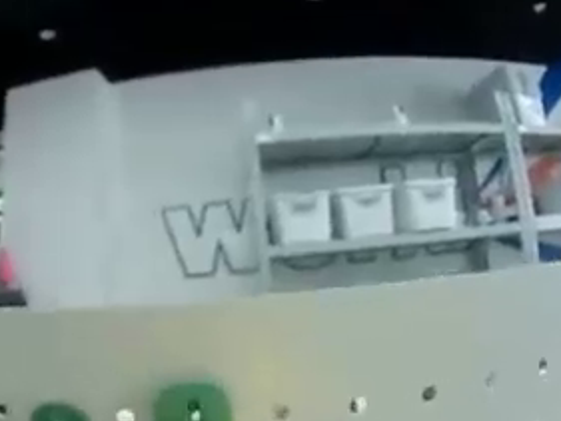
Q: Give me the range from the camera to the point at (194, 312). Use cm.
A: 12.9 centimetres from the camera.
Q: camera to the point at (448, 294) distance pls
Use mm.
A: About 136 millimetres.
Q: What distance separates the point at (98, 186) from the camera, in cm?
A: About 248.8 centimetres.
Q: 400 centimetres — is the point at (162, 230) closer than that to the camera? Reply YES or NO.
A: YES.
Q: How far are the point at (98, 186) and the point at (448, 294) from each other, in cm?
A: That's roughly 264.4 centimetres.
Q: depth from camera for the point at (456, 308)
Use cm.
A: Around 13.5 centimetres.
